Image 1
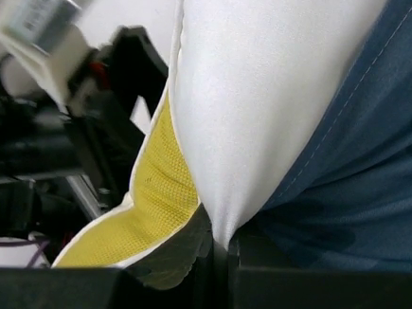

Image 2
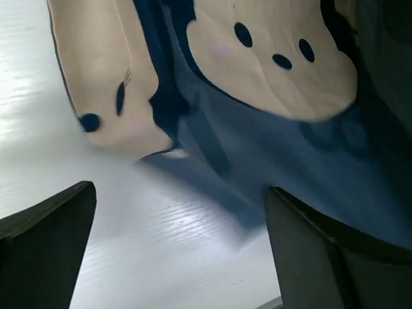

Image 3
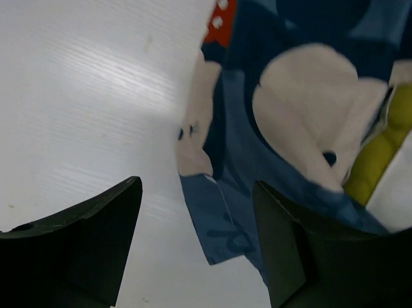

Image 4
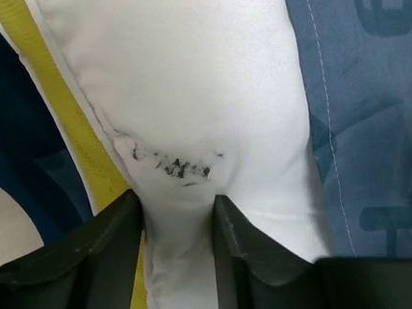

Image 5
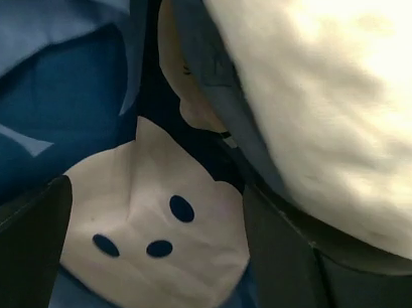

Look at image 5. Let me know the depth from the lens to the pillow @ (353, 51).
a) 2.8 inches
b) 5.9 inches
a
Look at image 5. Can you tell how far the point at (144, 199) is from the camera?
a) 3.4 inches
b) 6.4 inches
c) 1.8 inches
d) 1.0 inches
b
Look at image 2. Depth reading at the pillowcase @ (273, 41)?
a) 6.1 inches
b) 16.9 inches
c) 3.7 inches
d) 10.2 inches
d
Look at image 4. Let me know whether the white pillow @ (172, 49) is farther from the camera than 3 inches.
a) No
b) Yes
b
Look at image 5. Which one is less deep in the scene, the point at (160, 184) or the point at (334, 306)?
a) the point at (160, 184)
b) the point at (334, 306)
b
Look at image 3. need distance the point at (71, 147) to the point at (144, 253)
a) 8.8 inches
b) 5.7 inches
b
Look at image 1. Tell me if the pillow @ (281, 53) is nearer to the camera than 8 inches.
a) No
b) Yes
b
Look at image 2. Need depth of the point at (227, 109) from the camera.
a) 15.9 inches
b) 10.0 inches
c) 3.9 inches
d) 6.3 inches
b
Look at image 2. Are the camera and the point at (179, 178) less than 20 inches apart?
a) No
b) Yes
b
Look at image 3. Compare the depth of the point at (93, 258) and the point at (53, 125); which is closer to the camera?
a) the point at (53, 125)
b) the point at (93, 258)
b
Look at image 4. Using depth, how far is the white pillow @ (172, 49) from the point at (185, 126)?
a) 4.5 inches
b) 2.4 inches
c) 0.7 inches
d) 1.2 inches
d
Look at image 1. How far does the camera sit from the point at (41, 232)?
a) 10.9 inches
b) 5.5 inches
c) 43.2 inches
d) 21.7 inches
d
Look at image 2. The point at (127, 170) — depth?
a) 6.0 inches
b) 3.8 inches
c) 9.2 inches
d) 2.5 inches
c
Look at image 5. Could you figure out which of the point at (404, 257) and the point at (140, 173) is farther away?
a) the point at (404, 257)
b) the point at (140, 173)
b
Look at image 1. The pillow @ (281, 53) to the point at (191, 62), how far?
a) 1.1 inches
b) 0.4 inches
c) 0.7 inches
a
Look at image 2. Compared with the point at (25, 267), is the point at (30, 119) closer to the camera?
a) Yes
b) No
b
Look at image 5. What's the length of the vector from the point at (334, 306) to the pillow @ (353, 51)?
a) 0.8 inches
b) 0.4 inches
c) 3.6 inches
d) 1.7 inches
d
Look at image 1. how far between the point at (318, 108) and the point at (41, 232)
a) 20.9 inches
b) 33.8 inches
a
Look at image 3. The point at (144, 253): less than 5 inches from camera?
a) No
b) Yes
a
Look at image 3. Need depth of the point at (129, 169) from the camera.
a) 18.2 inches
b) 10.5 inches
b
